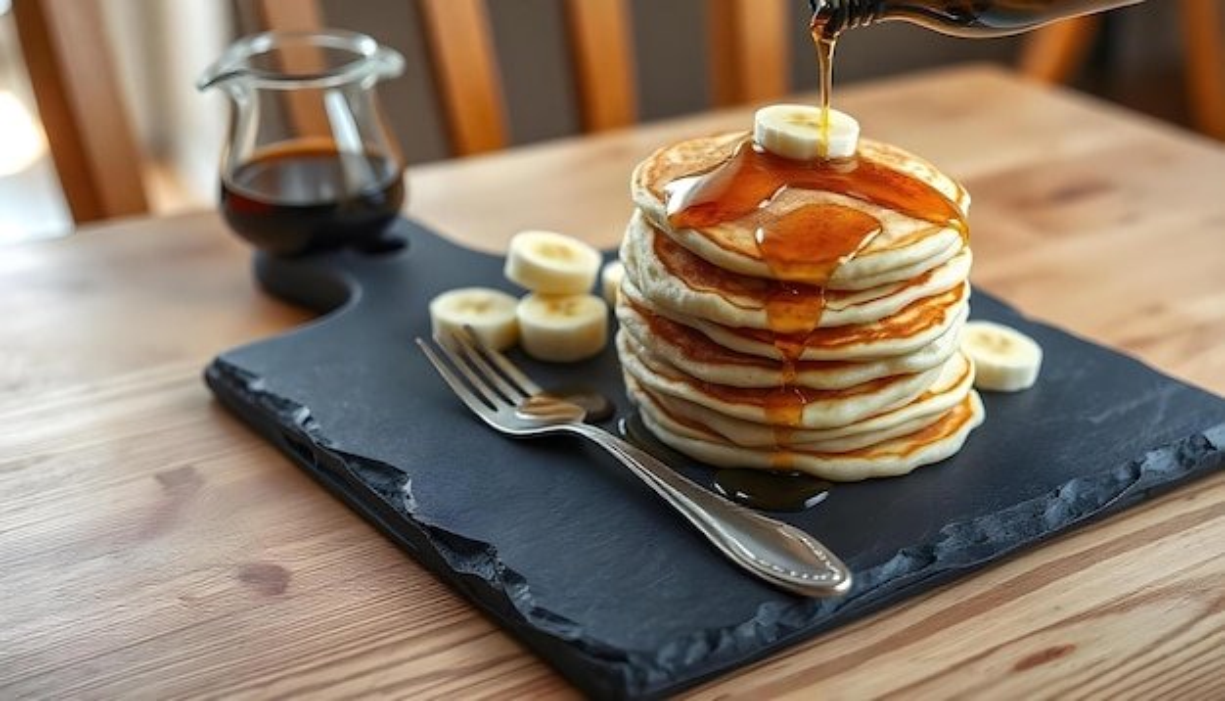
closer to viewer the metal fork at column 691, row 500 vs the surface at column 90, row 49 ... The metal fork at column 691, row 500.
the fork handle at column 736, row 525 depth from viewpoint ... 72.8 centimeters.
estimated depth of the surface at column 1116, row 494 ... 76.6 centimeters.
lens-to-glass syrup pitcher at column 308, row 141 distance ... 95.4 centimeters.
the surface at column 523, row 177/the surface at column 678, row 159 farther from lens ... The surface at column 523, row 177.
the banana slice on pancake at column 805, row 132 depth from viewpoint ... 77.4 centimeters.
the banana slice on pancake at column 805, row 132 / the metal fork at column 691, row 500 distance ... 12.9 centimeters.
